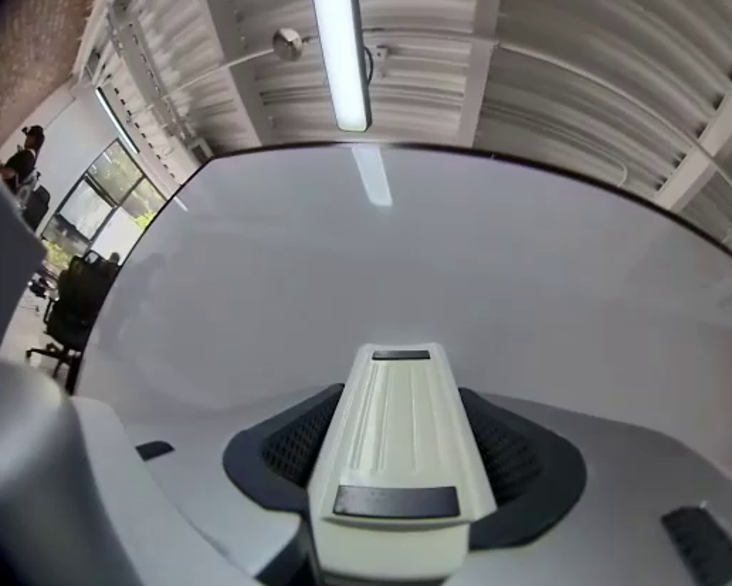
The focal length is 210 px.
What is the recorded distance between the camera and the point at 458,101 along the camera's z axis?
2.963 ft

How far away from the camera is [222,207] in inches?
10.85

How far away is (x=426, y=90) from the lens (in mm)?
917

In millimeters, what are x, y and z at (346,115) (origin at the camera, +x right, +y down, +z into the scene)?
(-131, -915, 915)

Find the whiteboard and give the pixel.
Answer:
(413,254)

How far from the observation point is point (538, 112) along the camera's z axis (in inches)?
29.42

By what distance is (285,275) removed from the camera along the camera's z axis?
0.496ft

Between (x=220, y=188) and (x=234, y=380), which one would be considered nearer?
(x=234, y=380)

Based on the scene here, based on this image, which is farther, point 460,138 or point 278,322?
point 460,138

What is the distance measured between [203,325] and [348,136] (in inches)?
68.33

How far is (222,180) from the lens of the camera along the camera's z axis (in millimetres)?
332

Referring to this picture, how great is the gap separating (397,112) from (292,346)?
61.45 inches

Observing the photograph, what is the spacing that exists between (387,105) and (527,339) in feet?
5.176

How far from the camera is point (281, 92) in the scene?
1215 mm

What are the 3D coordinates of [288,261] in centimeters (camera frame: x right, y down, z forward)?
(-5.7, -2.2, 15.5)

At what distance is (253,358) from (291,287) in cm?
5.4

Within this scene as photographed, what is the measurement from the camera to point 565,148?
82.2 cm

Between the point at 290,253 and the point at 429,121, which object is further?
the point at 429,121
